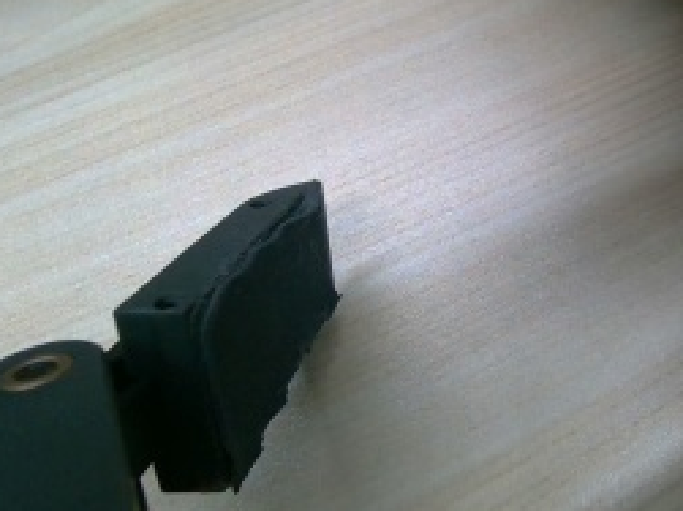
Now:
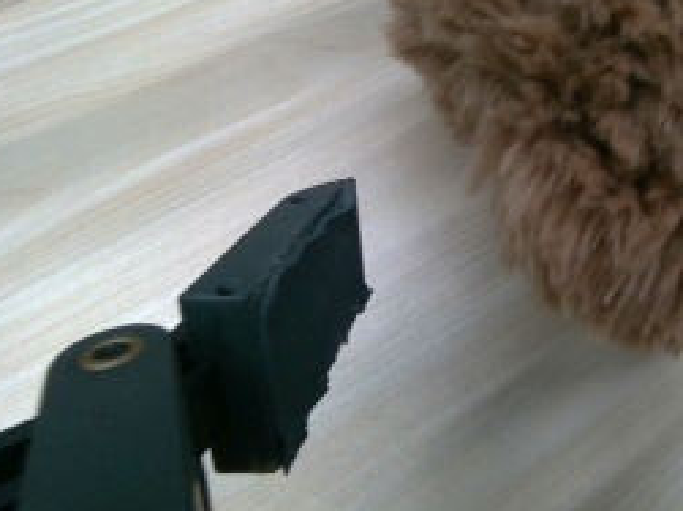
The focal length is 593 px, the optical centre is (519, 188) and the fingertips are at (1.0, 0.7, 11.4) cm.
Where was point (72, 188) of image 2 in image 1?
out of view
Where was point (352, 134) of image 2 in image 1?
out of view
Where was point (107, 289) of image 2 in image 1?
[199, 89]
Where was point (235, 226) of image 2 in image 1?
[344, 39]
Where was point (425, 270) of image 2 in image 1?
[549, 114]
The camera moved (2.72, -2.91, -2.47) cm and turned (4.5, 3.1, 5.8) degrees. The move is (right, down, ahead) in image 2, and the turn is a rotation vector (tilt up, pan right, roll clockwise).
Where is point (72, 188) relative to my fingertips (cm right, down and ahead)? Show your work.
Same point in image 1: out of view, so can't triangulate
Depth by eye ≈ 16.0 cm
Right of the camera = (x - centre x) × depth / focal length = (72 - 519) × 16.0 / 593 = -12.1 cm
Down from the camera = (y - centre y) × depth / focal length = (188 - 188) × 16.0 / 593 = 0.0 cm
From the fingertips = (right, down, depth) - fingertips = (-12.1, 0.0, 16.0) - (1.0, 0.7, 11.4) = (-13.1, -0.7, 4.6) cm
Is that point where the fingertips would close? no
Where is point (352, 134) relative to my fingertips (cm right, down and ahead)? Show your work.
Same point in image 1: out of view, so can't triangulate
Depth by eye ≈ 17.0 cm
Right of the camera = (x - centre x) × depth / focal length = (352 - 519) × 17.0 / 593 = -4.8 cm
Down from the camera = (y - centre y) × depth / focal length = (134 - 188) × 17.0 / 593 = -1.5 cm
From the fingertips = (right, down, depth) - fingertips = (-4.8, -1.5, 17.0) - (1.0, 0.7, 11.4) = (-5.8, -2.2, 5.6) cm
Is that point where the fingertips would close? no
